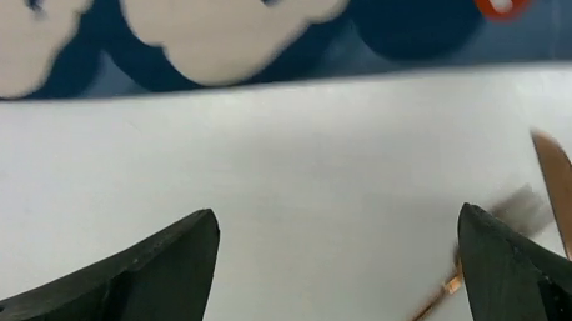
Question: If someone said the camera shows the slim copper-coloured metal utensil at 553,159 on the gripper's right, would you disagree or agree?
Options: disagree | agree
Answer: agree

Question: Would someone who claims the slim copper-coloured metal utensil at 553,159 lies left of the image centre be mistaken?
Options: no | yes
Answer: yes

